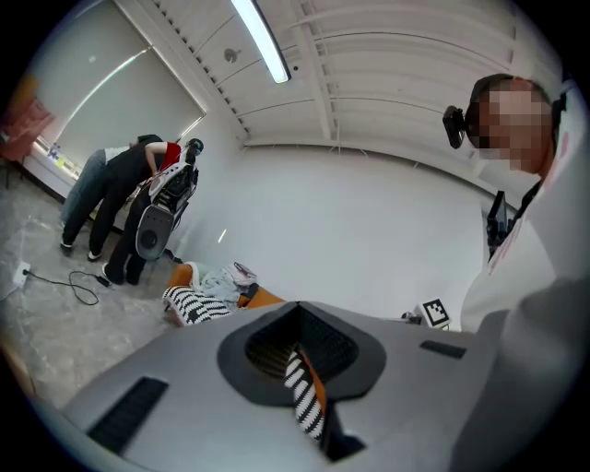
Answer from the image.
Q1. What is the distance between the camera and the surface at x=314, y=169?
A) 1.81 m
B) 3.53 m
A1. A

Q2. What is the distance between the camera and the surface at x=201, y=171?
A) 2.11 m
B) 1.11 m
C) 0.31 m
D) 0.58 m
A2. A

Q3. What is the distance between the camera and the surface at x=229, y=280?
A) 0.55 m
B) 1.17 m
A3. B

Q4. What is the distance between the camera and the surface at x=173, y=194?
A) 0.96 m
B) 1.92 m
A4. A

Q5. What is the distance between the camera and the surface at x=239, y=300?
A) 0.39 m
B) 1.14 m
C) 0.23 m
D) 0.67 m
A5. B

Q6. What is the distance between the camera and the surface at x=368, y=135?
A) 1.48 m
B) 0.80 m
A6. A

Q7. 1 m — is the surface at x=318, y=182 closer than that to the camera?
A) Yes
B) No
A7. B

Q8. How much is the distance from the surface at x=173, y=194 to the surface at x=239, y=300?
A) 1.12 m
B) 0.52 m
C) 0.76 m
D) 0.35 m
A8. A

